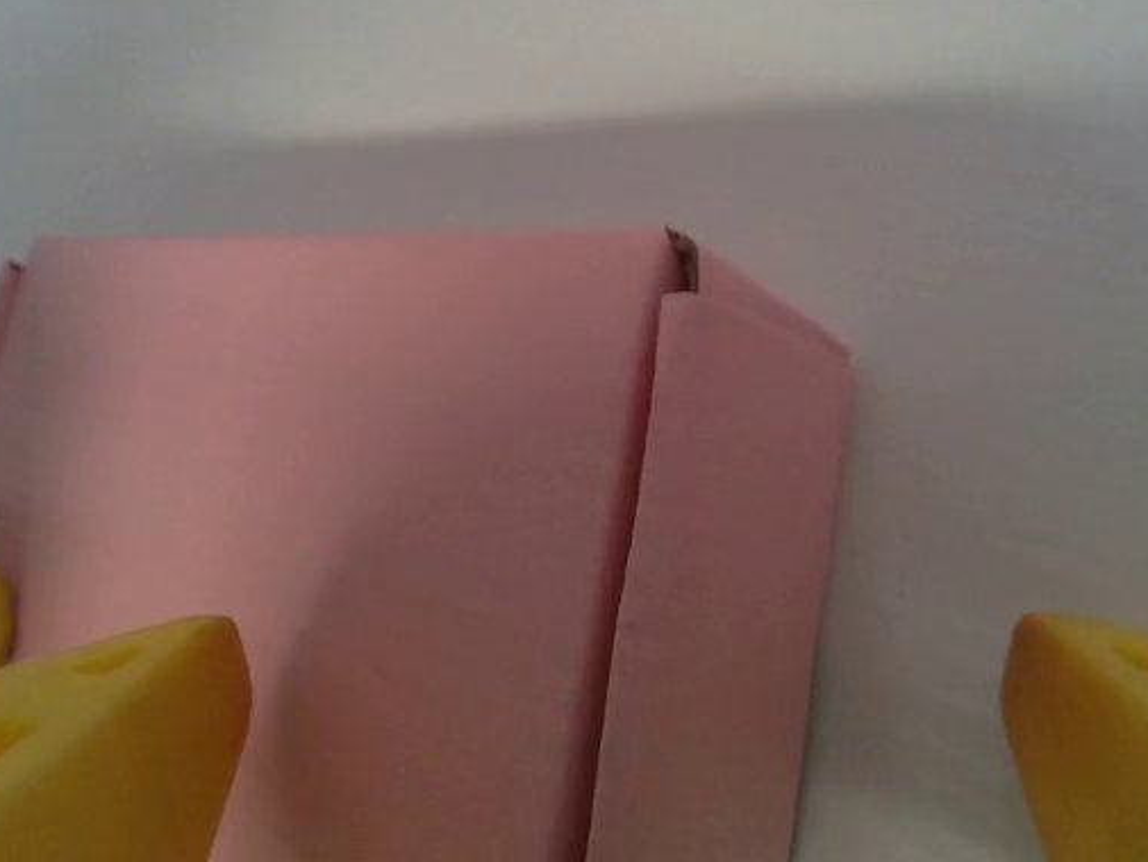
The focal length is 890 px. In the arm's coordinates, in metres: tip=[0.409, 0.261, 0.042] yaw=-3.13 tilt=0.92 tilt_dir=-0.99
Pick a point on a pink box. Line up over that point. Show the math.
Pink box: at (498, 487)
Going straight down, the gripper lands at: (636, 652)
Offset right in the picture: about -0.005 m
Offset up in the picture: about 0.016 m
Picture right, in the arm's axes = (cos(yaw), sin(yaw)) = (cos(-3.13), sin(-3.13)) = (-1.000, -0.012)
Picture up, in the arm's axes = (-sin(yaw), cos(yaw)) = (0.012, -1.000)
Move = offset right * picture right + offset up * picture up = -0.005 * (-1.000, -0.012) + 0.016 * (0.012, -1.000) = (0.005, -0.016) m
Target = tip + move = (0.409, 0.261) + (0.005, -0.016) = (0.414, 0.245) m
Distance to move = sqrt(0.005^2 + (-0.016)^2) = 0.017 m
Lined up before moving (within 0.02 m)? 0.017 < 0.02, so yes
